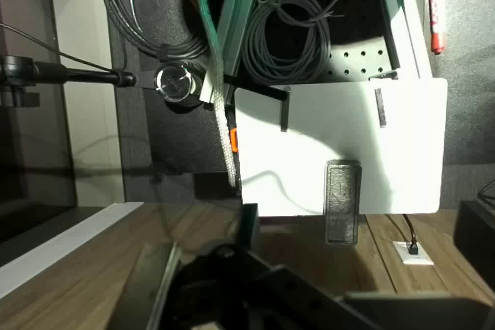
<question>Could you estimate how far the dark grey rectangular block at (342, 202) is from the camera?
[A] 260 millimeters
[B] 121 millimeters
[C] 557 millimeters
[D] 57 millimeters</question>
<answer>[C]</answer>
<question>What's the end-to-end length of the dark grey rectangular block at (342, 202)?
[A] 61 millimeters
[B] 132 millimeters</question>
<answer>[B]</answer>
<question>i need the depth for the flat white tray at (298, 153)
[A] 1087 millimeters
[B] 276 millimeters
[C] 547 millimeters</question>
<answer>[C]</answer>
